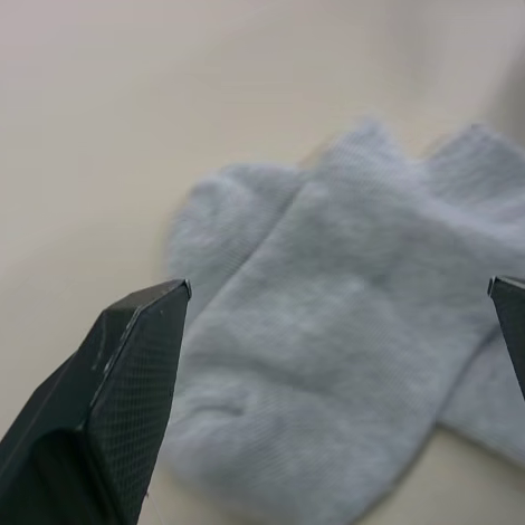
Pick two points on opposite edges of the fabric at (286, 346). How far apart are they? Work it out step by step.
True span ≈ 14.1 cm
Edge pixels: (186, 479), (430, 158)
Span in the image = √((430 − 186)² + (479 − 158)²) = 403 px
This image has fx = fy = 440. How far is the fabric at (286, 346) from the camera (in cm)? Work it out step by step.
Depth = focal length × true span / span in the image = 440 × 14.1 / 403 = 15.4 cm
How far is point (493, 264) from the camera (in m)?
0.145
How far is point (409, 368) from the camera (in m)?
0.138
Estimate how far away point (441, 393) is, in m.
0.133
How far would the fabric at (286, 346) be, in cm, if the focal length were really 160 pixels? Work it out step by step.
Depth = focal length × true span / span in the image = 160 × 14.1 / 403 = 5.6 cm
